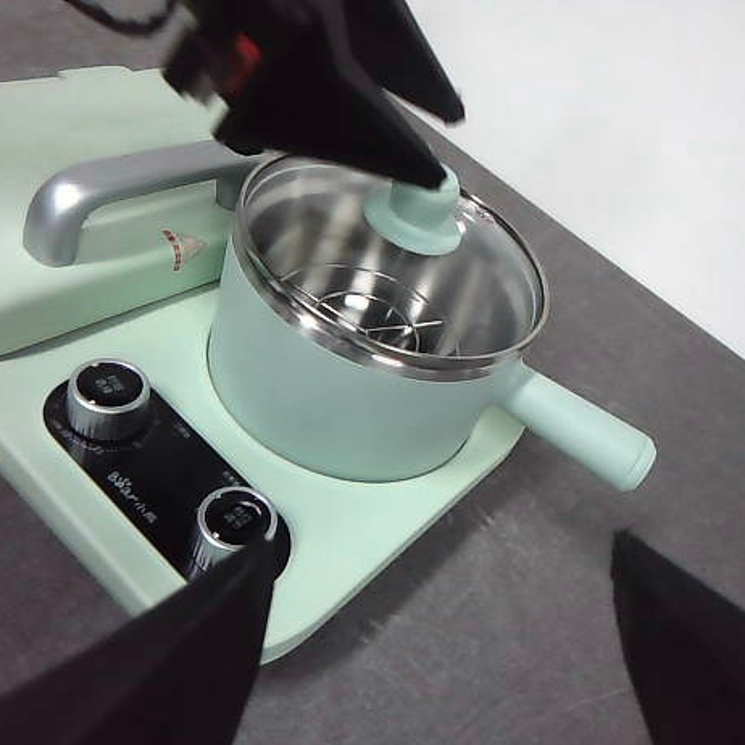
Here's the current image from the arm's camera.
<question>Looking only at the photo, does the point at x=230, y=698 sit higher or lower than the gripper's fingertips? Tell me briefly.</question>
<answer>In the photo, the point at x=230, y=698 appears lower than the gripper's fingertips.</answer>
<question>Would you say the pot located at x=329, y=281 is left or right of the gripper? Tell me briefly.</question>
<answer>Easy: left.</answer>
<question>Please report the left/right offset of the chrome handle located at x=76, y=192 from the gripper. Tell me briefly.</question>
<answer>6.4 inches to the left.</answer>
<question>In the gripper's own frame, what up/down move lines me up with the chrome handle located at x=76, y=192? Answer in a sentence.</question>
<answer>Go 1.3 inches up.</answer>
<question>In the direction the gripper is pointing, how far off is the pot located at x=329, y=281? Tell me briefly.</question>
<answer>11.6 inches along the approach axis.</answer>
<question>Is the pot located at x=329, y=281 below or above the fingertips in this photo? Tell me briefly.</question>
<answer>In the photo, the pot located at x=329, y=281 is above the fingertips.</answer>
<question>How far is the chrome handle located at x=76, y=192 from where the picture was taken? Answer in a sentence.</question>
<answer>I'd say 12.8 inches.</answer>
